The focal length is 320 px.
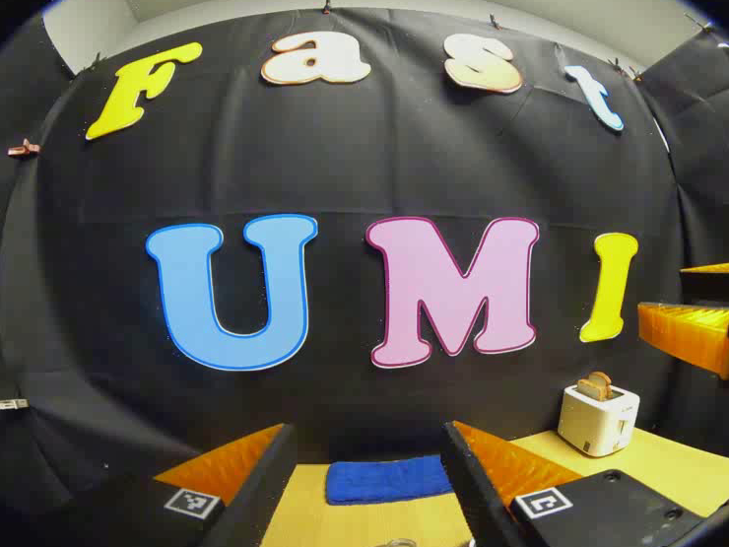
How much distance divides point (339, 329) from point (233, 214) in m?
0.302

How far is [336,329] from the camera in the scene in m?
0.548

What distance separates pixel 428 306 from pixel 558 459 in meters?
0.544

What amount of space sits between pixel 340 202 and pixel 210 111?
0.370 meters

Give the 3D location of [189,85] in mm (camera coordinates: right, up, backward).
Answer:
(-402, 501, -522)

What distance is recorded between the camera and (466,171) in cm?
56.7

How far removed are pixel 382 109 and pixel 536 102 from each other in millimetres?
410

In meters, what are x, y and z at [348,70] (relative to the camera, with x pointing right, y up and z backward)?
(-0.034, 0.498, -0.548)

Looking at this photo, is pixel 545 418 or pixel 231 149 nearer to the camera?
pixel 231 149

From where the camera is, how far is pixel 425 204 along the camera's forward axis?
1.831 feet

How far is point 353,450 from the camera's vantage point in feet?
1.882

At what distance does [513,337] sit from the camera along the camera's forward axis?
1.901 feet

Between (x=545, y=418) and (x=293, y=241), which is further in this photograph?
(x=545, y=418)

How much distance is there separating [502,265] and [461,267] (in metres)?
0.092

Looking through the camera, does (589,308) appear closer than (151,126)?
No

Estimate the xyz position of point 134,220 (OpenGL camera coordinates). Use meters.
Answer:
(-0.458, 0.125, -0.501)

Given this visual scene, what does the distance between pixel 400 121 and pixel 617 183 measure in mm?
608

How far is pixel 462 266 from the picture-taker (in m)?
0.564

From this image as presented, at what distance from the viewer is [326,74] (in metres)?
0.544

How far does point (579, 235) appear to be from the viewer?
60.1cm

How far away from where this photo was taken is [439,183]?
561 mm
